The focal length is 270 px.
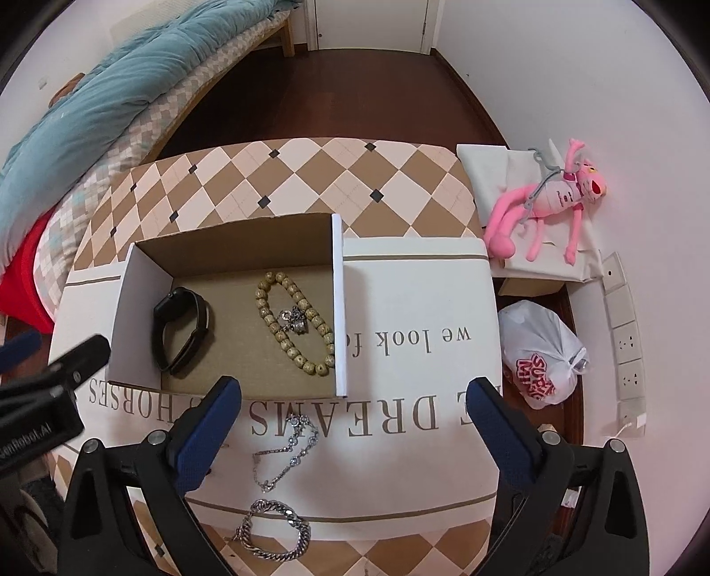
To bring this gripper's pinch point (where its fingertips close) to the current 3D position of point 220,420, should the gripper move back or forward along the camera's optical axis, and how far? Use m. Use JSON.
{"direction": "back", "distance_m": 0.046}

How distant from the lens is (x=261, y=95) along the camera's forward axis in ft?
3.676

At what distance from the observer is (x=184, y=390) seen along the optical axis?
202mm

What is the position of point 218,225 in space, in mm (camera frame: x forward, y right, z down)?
(178, -98, -56)

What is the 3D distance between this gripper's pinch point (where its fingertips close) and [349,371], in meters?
0.086

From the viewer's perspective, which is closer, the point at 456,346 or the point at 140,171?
the point at 456,346

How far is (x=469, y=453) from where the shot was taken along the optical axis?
0.188 m

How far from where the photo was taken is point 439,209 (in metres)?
0.270

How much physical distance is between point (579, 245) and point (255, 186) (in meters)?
0.750

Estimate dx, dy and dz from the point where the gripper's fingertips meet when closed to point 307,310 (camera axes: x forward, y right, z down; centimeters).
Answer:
(9.1, -3.8, -2.9)

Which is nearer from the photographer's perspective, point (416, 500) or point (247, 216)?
point (416, 500)

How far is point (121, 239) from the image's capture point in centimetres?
26.2

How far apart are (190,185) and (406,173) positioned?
0.273 m

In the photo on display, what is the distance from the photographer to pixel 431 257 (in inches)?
9.84

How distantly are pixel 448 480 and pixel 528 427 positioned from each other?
0.157m

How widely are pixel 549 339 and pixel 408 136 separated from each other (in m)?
0.931

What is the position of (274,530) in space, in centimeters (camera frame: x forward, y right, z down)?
(16.2, -6.6, 19.2)

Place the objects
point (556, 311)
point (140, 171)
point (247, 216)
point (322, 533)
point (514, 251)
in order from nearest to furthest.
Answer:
1. point (322, 533)
2. point (247, 216)
3. point (140, 171)
4. point (514, 251)
5. point (556, 311)

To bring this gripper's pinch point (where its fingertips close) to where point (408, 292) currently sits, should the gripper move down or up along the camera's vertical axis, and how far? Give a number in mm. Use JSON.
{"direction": "up", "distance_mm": 44}

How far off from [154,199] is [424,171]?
35.7cm

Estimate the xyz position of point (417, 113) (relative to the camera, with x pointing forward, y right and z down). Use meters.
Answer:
(1.047, 0.308, -0.890)

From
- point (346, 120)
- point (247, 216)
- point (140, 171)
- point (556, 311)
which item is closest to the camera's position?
point (247, 216)

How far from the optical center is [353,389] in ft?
0.682

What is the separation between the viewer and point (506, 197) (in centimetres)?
57.4

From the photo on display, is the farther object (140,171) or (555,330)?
(555,330)

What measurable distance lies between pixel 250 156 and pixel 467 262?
29.1 cm

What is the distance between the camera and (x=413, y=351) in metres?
0.219
